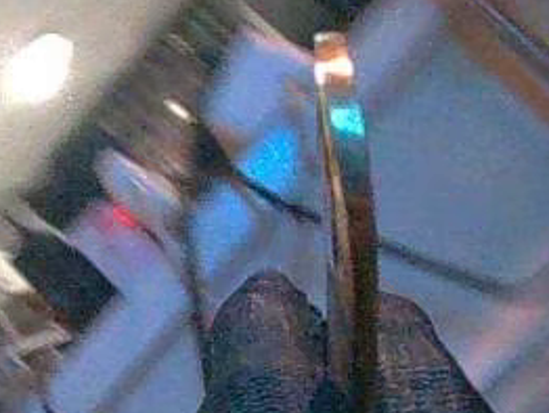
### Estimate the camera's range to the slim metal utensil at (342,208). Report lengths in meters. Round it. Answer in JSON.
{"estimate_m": 0.07}

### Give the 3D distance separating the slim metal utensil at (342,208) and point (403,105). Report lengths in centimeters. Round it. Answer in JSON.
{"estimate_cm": 49}

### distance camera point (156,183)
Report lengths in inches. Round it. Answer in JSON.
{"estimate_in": 22}

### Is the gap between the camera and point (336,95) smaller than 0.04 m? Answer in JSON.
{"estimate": false}

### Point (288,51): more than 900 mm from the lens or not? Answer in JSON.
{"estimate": false}

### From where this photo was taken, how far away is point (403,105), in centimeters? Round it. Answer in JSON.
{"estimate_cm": 55}

